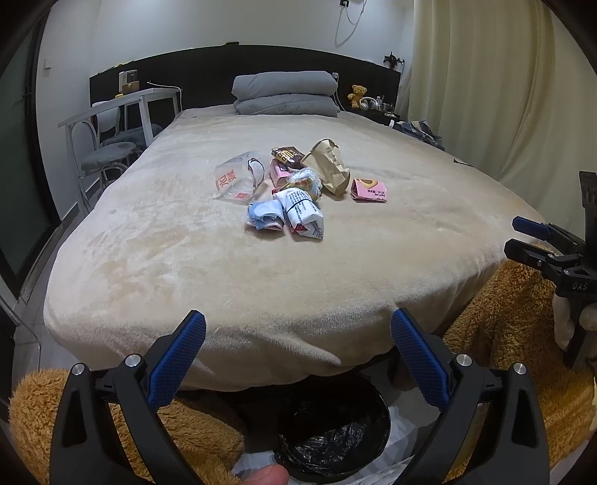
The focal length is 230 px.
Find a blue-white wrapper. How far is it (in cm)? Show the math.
Pixel: (263, 218)
Endpoints: (246, 213), (283, 215)
Apparent size = √((283 - 246)² + (215 - 213)²) = 37 px
True size ≈ 4.7 cm
Depth = focal length · true size / apparent size = 230 · 4.7 / 37 = 29.2 cm
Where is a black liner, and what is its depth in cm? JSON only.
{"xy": [332, 433], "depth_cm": 42.9}
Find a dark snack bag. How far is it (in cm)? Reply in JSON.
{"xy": [287, 156], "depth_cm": 38.1}
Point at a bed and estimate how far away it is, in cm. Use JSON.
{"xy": [187, 261], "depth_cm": 23.1}
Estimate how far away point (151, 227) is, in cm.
26.8
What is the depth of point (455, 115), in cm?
126.9
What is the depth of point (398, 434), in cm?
43.7
